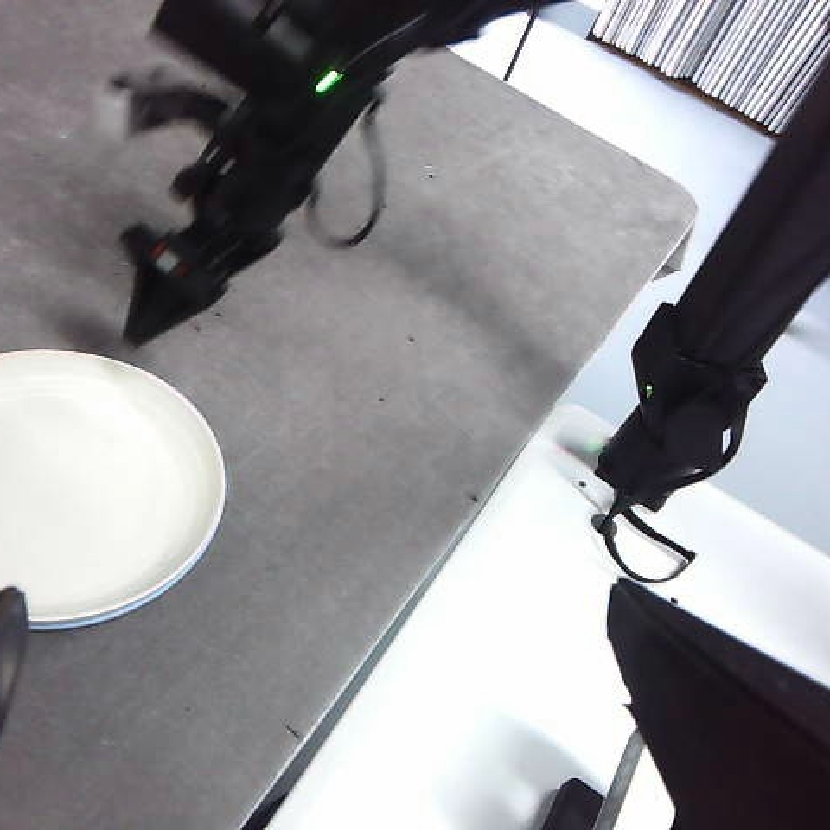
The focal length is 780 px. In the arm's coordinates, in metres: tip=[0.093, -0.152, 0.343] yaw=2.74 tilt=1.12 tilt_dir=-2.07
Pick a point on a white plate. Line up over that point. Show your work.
White plate: at (38, 479)
Going straight down, the gripper lands: below the image
Gap right in the image ~ -0.123 m
Gap up in the image ~ 0.248 m
Image right, in the arm's axes = (cos(yaw), sin(yaw)) = (cos(2.74), sin(2.74)) = (-0.920, 0.391)
Image up, in the arm's axes = (-sin(yaw), cos(yaw)) = (-0.391, -0.920)
Move = gap right * image right + gap up * image up = -0.123 * (-0.920, 0.391) + 0.248 * (-0.391, -0.920) = (0.016, -0.276) m
Goal = tip + move = (0.093, -0.152) + (0.016, -0.276) = (0.109, -0.428) m
Length of the move = sqrt(0.016**2 + (-0.276)**2) = 0.276 m
Lined up before moving (within 0.02 m)? 0.276 >= 0.02, so no
